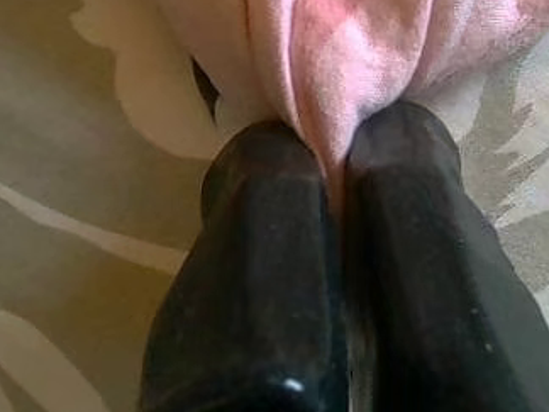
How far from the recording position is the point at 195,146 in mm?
99

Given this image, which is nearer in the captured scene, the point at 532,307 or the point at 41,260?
the point at 532,307

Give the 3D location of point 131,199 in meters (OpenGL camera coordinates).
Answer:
(-0.022, 0.001, -0.106)

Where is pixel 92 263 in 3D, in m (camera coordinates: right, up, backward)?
(-0.029, -0.009, -0.112)

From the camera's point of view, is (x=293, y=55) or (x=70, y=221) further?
(x=70, y=221)

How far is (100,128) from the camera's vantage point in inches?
4.05

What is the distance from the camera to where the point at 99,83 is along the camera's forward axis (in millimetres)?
101

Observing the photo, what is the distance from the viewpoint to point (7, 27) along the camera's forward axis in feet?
0.332

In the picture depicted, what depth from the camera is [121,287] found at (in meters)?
0.113

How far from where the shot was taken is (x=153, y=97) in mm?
99

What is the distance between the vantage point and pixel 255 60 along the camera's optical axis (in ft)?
0.295

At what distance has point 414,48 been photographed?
0.292 ft

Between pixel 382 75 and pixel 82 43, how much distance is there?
0.045m

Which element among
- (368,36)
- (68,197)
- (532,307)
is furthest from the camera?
(68,197)

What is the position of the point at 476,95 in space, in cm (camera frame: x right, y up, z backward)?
(3.0, 1.6, -10.0)

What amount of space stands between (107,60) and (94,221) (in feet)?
0.084

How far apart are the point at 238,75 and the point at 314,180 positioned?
23 millimetres

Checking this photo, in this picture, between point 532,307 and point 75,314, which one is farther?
point 75,314

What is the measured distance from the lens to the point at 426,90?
0.327 feet

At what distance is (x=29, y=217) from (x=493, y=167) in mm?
73

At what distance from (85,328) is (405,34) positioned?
2.79 inches

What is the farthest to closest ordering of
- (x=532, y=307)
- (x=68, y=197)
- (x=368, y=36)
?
(x=68, y=197)
(x=368, y=36)
(x=532, y=307)
